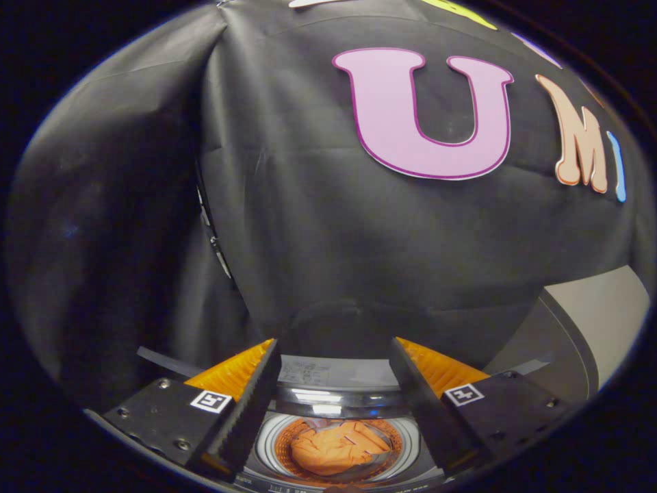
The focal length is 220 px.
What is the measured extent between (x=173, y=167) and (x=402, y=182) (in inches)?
12.47

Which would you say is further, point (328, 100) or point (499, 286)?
point (499, 286)

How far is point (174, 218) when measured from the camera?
26.2 centimetres

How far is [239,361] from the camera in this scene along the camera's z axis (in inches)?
4.26

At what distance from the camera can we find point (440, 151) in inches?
9.68

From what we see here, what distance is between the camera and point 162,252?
0.818ft

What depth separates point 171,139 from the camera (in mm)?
209

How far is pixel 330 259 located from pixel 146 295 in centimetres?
28.2

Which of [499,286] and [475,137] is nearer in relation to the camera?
[475,137]

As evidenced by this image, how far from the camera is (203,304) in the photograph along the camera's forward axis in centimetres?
31.2

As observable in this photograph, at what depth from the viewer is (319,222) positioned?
0.321m

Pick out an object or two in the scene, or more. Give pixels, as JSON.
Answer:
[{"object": "orange garment", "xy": [338, 448]}, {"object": "washing machine", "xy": [331, 400]}, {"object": "pale panel", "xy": [605, 322]}]

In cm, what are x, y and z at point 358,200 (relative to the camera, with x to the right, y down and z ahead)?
(4.2, -7.4, 30.3)

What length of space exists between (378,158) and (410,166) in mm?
45

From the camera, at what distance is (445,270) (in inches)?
12.93

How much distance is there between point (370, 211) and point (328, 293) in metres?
0.168

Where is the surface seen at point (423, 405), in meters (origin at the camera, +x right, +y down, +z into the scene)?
(0.042, 0.082, 0.070)

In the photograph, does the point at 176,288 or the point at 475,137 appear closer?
the point at 475,137
